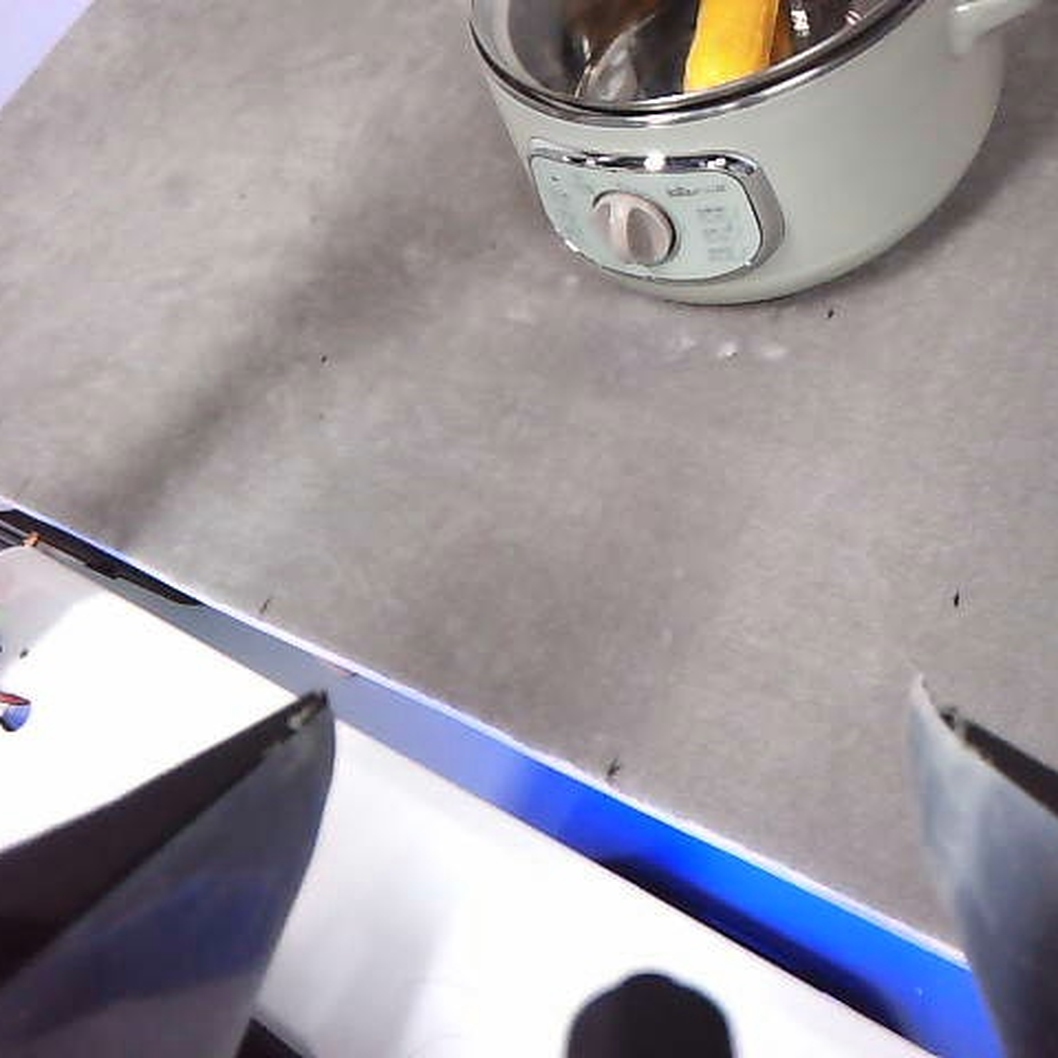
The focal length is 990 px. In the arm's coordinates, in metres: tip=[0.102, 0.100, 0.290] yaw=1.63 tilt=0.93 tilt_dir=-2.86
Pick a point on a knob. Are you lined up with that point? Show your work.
Knob: at (635, 230)
Going straight down, the gripper lands at: (847, 964)
Offset right in the image ≈ -0.056 m
Offset up in the image ≈ 0.294 m
Image right, in the arm's axes = (cos(yaw), sin(yaw)) = (cos(1.63), sin(1.63)) = (-0.059, 0.998)
Image up, in the arm's axes = (-sin(yaw), cos(yaw)) = (-0.998, -0.059)
Move = offset right × image right + offset up × image up = -0.056 × (-0.059, 0.998) + 0.294 × (-0.998, -0.059) = (-0.290, -0.073) m
Goal = tip + move = (0.102, 0.100) + (-0.290, -0.073) = (-0.188, 0.027) m
Length of the move = √((-0.290)² + (-0.073)²) = 0.299 m
Lined up (within 0.02 m)? 0.299 ≥ 0.02, so no
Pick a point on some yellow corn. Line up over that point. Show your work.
Yellow corn: at (719, 49)
Going straight down, the gripper lands at: (847, 964)
Offset right in the image ≈ -0.013 m
Offset up in the image ≈ 0.406 m
Image right, in the arm's axes = (cos(yaw), sin(yaw)) = (cos(1.63), sin(1.63)) = (-0.059, 0.998)
Image up, in the arm's axes = (-sin(yaw), cos(yaw)) = (-0.998, -0.059)
Move = offset right × image right + offset up × image up = -0.013 × (-0.059, 0.998) + 0.406 × (-0.998, -0.059) = (-0.404, -0.037) m
Goal = tip + move = (0.102, 0.100) + (-0.404, -0.037) = (-0.302, 0.063) m
Length of the move = √((-0.404)² + (-0.037)²) = 0.406 m
Lined up before moving (within 0.02 m)? 0.406 ≥ 0.02, so no
